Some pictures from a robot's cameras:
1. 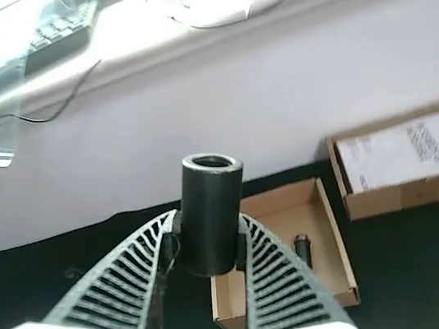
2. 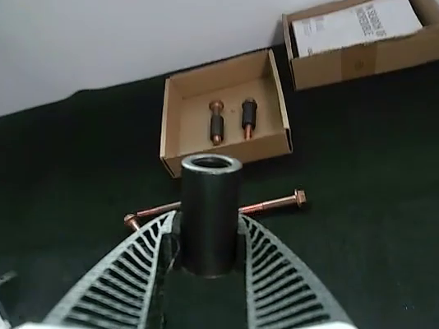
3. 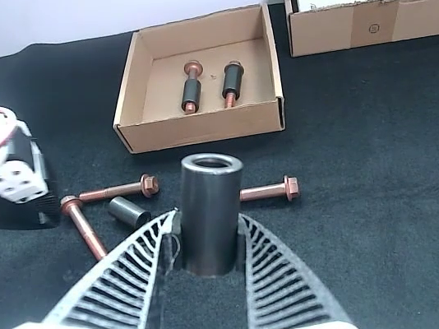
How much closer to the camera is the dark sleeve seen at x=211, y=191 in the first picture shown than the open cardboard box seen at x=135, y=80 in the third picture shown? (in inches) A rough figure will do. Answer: 11 inches
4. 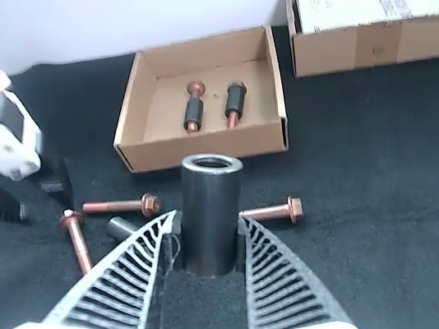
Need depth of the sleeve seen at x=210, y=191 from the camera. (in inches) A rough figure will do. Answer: 5 inches
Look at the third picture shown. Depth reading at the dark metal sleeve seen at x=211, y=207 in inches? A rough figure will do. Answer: 5 inches
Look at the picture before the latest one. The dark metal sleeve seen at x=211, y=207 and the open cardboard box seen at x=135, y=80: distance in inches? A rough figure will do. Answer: 12 inches
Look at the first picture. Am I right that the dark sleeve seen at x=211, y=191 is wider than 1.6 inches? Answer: No
